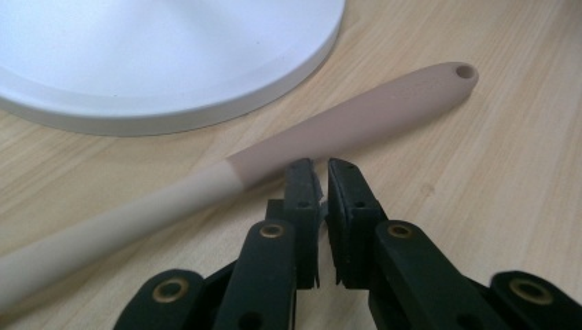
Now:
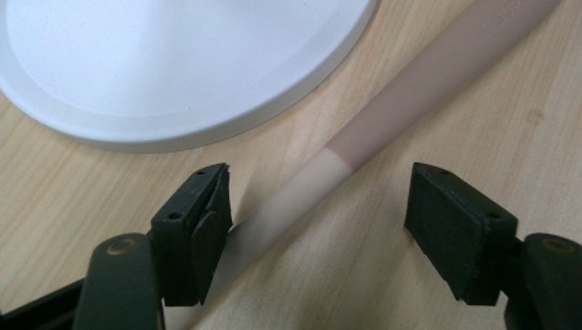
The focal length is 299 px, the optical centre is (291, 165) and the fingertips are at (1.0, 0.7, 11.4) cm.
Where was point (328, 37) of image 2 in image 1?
[267, 73]
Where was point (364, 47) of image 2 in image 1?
[300, 93]
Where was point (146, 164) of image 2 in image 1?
[48, 137]
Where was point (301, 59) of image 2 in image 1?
[236, 84]
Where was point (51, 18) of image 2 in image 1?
out of view
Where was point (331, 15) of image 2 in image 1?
[276, 57]
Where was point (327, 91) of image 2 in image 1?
[254, 119]
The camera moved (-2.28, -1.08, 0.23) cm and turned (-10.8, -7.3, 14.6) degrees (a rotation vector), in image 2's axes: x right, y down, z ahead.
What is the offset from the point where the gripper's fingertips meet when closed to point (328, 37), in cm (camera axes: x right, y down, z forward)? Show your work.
Same point in image 1: (267, 73)
Lens distortion: small
Without the rotation = (267, 73) rotated by (10.8, 7.3, -14.6) degrees = (273, 13)
Parallax in x = 273 - 328 = -55 px
Pixels from centre = 273 - 291 = -18 px
Depth = (focal length · move right - pixels from centre · move ahead) / parallax = (299 · (-2.28) - (-18) · 0.23) / (-55) = (-681.72 - (-4.14)) / (-55) = -677.58 / (-55) = 12.3 cm
Right of the camera = (x - centre x) · depth / focal length = (328 - 291) · 12.3 / 299 = 1.5 cm
Down from the camera = (y - centre y) · depth / focal length = (37 - 165) · 12.3 / 299 = -5.3 cm
Offset = (right, down, depth) - fingertips = (1.5, -5.3, 12.3) - (1.0, 0.7, 11.4) = (0.5, -6.0, 0.9) cm
Would closing now pinch that exact spot? no
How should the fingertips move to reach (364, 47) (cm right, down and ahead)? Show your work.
Same point in image 1: (300, 93)
Lens distortion: small
Without the rotation = (300, 93) rotated by (10.8, 7.3, -14.6) degrees = (313, 24)
Parallax in x = 313 - 364 = -51 px
Pixels from centre = 313 - 291 = 22 px
Depth = (focal length · move right - pixels from centre · move ahead) / parallax = (299 · (-2.28) - 22 · 0.23) / (-51) = (-681.72 - 5.06) / (-51) = -686.78 / (-51) = 13.5 cm
Right of the camera = (x - centre x) · depth / focal length = (364 - 291) · 13.5 / 299 = 3.3 cm
Down from the camera = (y - centre y) · depth / focal length = (47 - 165) · 13.5 / 299 = -5.3 cm
Offset = (right, down, depth) - fingertips = (3.3, -5.3, 13.5) - (1.0, 0.7, 11.4) = (2.3, -6.0, 2.1) cm
Would closing now pinch that exact spot? no
